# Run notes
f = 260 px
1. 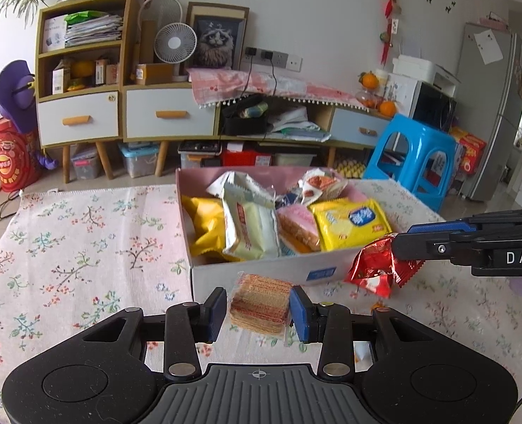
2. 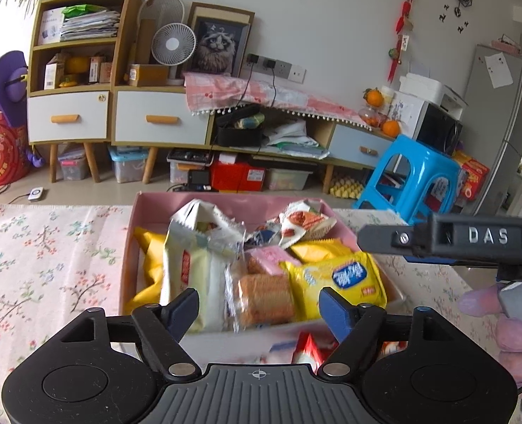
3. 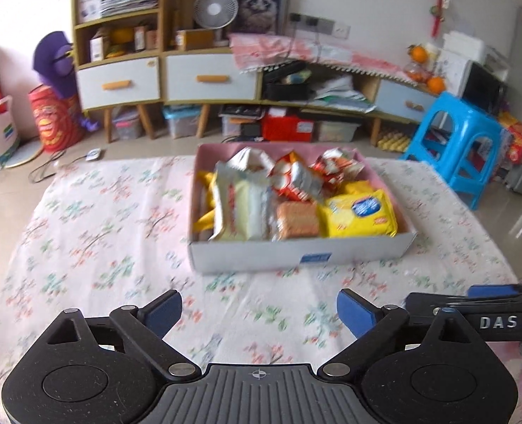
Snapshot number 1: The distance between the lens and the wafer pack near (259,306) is 13.4 cm.
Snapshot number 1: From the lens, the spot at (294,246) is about 27.3 cm away.
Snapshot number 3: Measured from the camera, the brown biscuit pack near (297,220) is 25.4 cm away.
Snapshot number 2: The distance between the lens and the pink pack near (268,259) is 25.5 cm.
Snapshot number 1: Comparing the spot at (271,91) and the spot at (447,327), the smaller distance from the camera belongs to the spot at (447,327).
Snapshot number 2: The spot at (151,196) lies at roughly 28.9 cm from the camera.
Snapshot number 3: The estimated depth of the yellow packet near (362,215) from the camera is 26.3 cm.
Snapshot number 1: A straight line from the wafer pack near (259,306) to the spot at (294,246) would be 14.4 cm long.
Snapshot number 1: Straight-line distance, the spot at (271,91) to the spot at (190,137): 38.5 cm.
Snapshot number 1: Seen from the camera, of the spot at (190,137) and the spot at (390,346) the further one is the spot at (190,137).
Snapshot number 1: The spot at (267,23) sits 106.9 cm from the camera.
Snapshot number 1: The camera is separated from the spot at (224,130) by 105.3 cm.
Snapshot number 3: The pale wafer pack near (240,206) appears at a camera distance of 25.9 cm.
